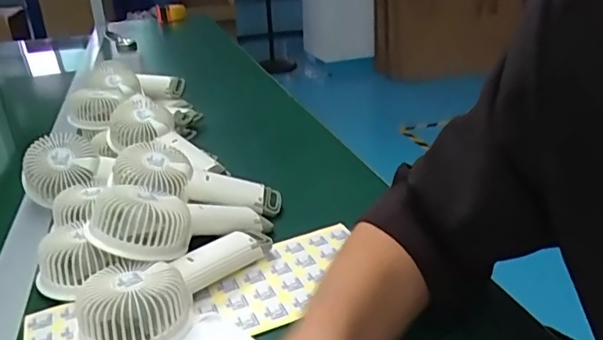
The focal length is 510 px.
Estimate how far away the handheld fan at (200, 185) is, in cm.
56.6
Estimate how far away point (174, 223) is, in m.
0.463
